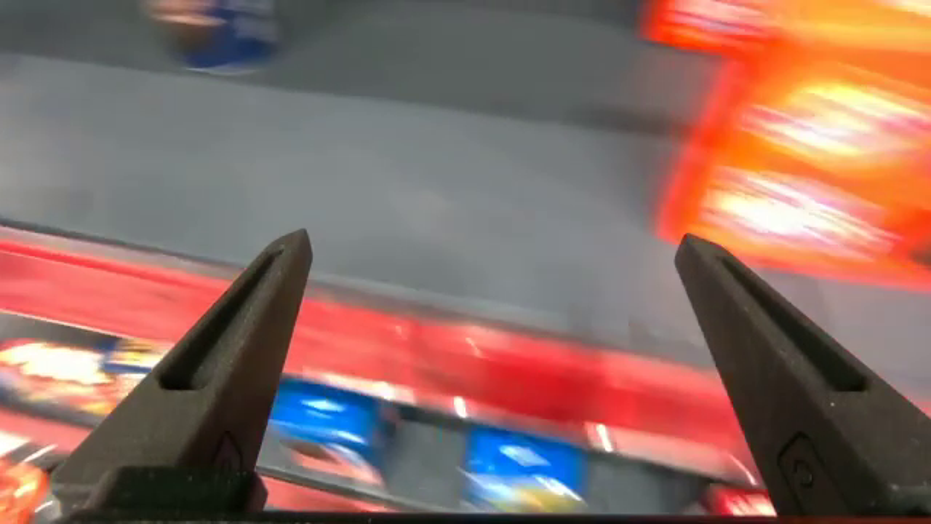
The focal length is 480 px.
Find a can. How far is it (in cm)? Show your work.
Pixel: (221, 31)
Edges: (166, 36), (278, 36)
Size in the image = 278 − 166 = 112 px
Actual size ≈ 7.4 cm
Distance from the camera = focal length × actual size / size in the image = 480 × 7.4 / 112 = 31.7 cm
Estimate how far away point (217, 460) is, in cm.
7.3
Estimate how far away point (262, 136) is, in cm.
27.9
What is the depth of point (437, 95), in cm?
30.7
